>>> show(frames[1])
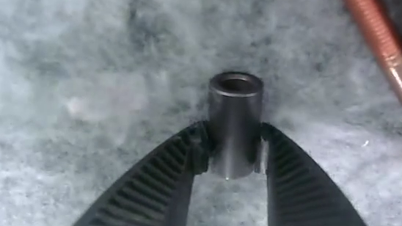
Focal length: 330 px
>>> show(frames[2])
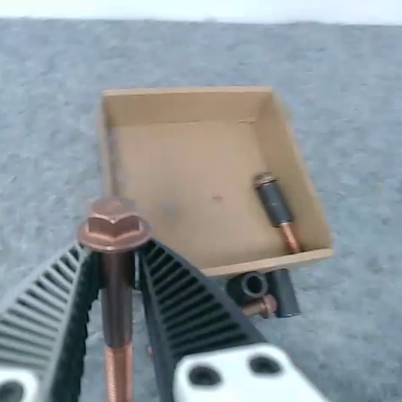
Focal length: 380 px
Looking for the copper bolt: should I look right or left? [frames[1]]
Right.
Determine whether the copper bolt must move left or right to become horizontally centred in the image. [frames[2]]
Right.
